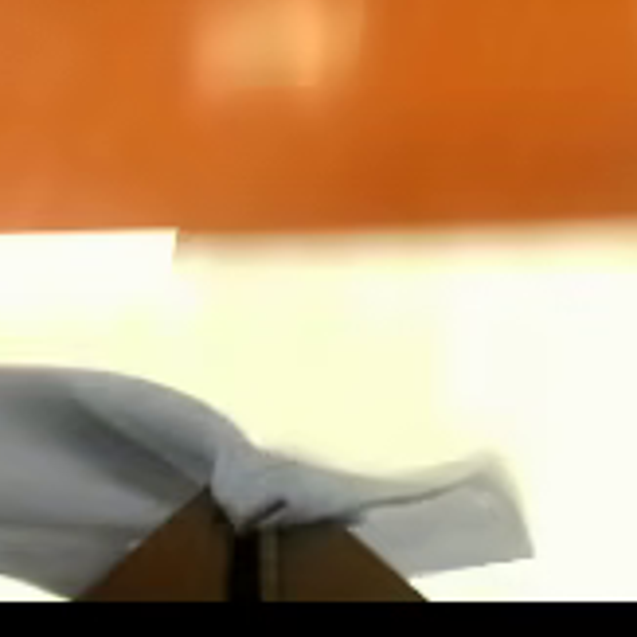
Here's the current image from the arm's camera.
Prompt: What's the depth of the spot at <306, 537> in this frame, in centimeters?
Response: 15.7 cm.

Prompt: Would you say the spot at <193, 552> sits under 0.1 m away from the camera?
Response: no

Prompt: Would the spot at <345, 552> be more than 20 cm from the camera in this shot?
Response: no

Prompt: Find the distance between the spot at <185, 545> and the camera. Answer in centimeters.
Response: I'd say 15.0 cm.

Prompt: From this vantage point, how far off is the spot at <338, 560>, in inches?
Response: The depth is 5.8 in.

